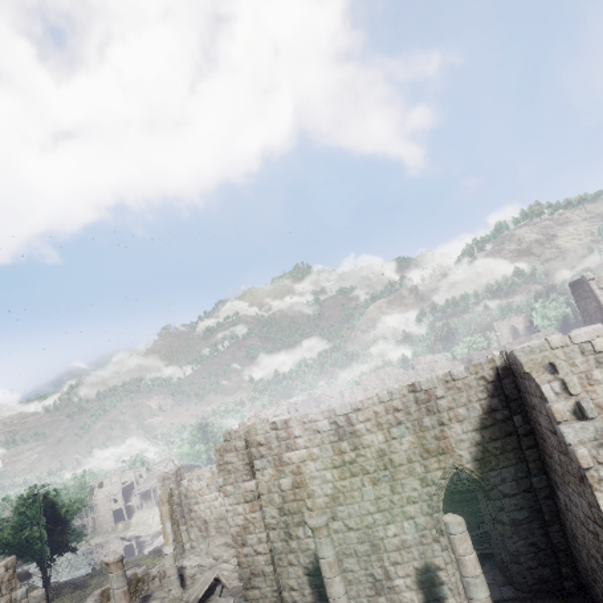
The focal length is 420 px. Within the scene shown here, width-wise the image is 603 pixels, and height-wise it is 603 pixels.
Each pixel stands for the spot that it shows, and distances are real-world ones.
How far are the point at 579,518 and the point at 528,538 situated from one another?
352 cm

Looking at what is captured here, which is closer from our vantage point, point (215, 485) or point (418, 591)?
point (418, 591)

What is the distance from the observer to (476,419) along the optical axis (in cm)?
1312

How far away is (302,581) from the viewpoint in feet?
44.7

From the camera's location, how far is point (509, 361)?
40.5ft

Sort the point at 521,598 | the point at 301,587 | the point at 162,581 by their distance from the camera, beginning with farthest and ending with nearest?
the point at 162,581 → the point at 301,587 → the point at 521,598

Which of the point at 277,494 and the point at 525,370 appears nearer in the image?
the point at 525,370

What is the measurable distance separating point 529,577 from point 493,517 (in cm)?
176

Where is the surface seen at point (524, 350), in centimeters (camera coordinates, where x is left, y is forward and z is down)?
(-558, 1071, 133)

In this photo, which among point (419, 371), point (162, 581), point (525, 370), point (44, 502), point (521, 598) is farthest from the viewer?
point (419, 371)

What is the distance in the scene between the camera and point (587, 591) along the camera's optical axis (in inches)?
417

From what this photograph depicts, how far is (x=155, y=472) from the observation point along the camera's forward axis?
76198 mm

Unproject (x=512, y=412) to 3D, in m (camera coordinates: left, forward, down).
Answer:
(-6.32, 12.62, 3.45)

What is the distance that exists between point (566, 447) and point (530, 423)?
11.4 ft

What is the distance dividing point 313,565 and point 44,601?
9.21 meters

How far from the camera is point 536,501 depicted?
1221 cm

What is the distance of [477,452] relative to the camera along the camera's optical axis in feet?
42.4

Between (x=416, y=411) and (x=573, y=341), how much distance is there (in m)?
5.03

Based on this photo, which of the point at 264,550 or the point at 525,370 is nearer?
the point at 525,370

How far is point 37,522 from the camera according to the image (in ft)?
102

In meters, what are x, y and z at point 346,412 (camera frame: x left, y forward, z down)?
(-1.53, 14.26, 3.93)

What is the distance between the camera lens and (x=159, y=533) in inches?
2480

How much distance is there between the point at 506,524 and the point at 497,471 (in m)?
1.54
